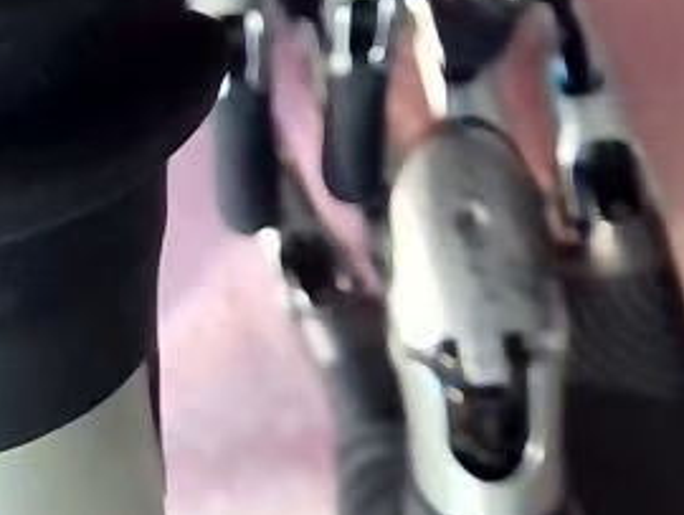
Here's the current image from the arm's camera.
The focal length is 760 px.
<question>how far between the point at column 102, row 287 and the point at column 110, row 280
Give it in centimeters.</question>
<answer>0.1 cm</answer>
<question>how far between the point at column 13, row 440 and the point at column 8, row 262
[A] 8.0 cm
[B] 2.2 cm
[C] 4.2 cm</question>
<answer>[B] 2.2 cm</answer>
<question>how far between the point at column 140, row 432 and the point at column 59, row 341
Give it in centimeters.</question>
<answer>2.1 cm</answer>
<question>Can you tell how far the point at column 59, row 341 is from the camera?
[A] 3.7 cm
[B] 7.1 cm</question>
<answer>[B] 7.1 cm</answer>
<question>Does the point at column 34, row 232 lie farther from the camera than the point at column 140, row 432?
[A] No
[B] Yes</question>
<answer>[A] No</answer>
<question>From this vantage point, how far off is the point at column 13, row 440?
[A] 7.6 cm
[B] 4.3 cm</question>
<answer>[A] 7.6 cm</answer>
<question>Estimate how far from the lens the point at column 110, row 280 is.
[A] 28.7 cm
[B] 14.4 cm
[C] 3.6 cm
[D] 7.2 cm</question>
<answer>[D] 7.2 cm</answer>
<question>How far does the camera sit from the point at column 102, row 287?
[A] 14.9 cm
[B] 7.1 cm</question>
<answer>[B] 7.1 cm</answer>
